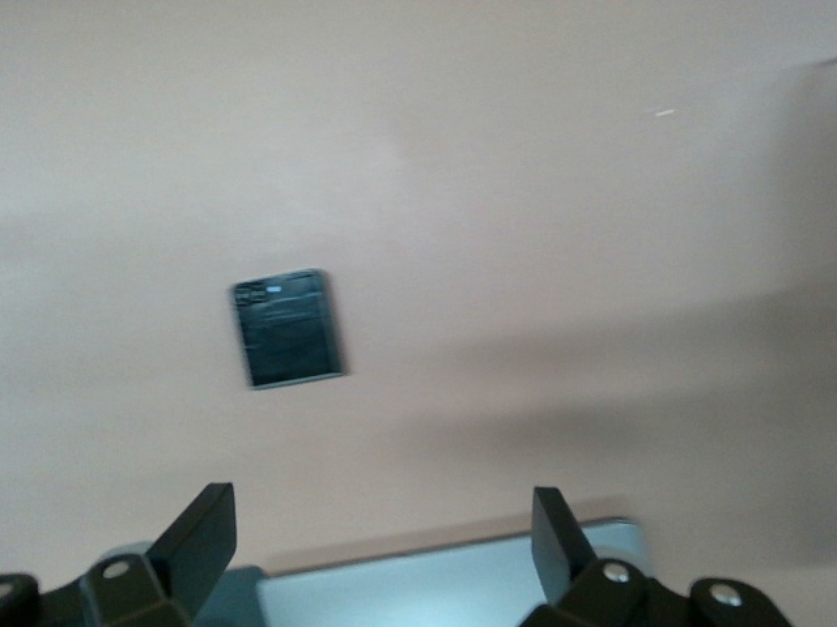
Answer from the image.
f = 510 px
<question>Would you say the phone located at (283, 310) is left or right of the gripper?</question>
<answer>The answer is left.</answer>
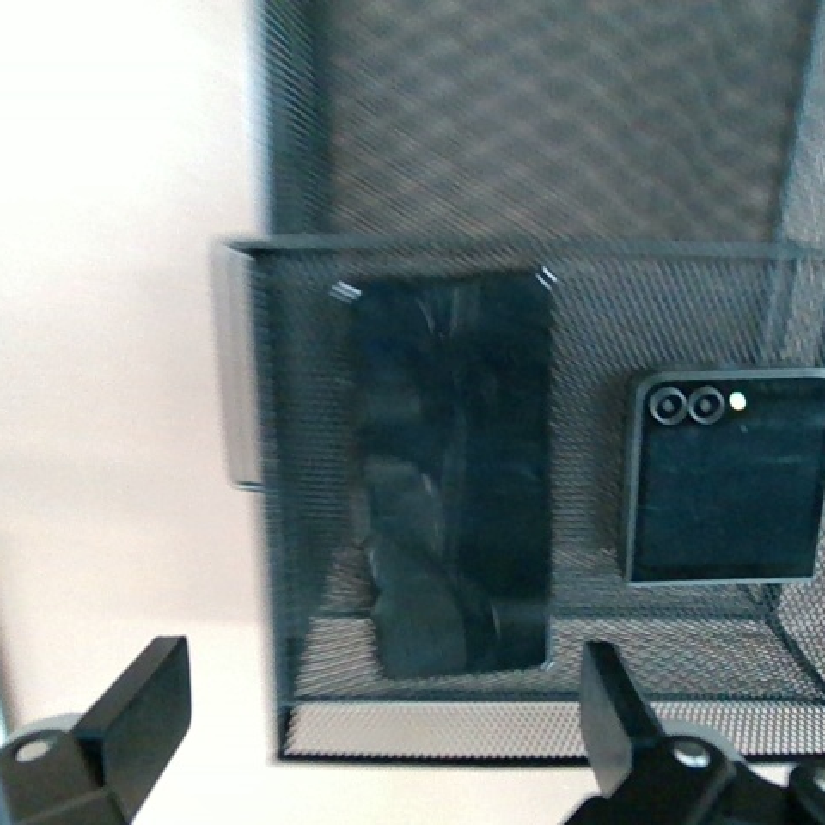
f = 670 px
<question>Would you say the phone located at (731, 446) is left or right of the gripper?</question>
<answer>The answer is right.</answer>
